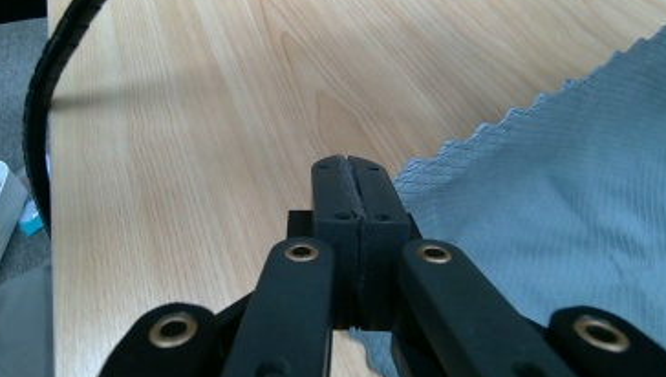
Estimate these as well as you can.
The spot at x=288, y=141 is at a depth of 0.198 metres.
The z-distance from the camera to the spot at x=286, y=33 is 0.249 metres.
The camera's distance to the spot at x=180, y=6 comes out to 0.259 metres.
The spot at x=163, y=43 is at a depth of 0.235 metres.
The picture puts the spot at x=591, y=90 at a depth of 0.207 metres.
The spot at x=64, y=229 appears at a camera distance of 0.162 metres.
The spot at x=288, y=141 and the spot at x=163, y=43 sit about 0.111 metres from each other.
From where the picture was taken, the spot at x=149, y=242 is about 0.162 metres away.
